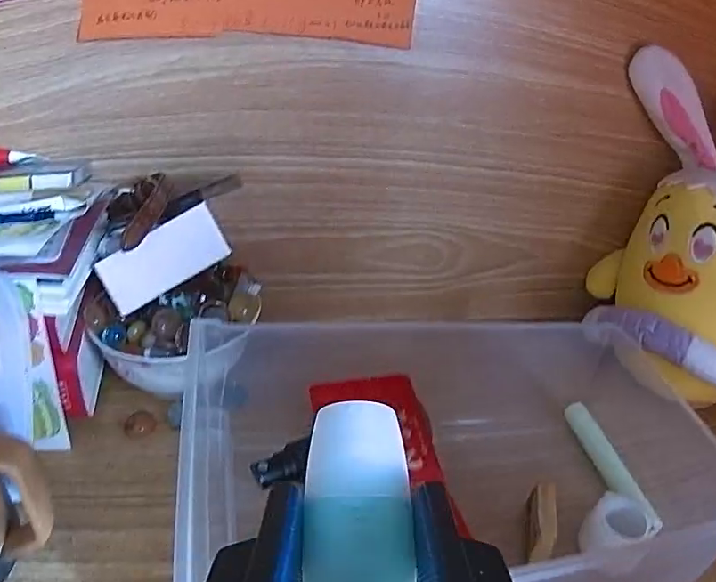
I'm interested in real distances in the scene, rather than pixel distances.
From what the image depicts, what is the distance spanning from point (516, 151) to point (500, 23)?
0.319ft

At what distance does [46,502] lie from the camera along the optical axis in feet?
0.583

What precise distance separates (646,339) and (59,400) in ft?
1.200

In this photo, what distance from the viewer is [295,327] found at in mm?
275

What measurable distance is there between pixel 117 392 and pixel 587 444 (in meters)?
0.300

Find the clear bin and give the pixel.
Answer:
[646,561]

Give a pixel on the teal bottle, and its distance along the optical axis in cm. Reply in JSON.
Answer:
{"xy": [359, 544], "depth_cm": 10.0}

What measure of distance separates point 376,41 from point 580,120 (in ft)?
0.552

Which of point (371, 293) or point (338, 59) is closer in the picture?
point (338, 59)

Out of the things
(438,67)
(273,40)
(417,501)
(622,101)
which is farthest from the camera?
(622,101)

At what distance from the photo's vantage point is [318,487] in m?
0.112

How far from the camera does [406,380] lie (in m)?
0.278

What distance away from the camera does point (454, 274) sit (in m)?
0.424

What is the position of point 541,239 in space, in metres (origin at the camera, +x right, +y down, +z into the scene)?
(0.148, -0.044, 0.427)

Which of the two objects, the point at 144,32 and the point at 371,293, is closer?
the point at 144,32

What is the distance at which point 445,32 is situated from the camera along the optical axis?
1.088 feet

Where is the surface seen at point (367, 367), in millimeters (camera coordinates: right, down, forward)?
(5, 41, 294)

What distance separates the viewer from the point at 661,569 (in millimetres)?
188

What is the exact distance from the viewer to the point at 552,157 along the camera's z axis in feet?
1.292
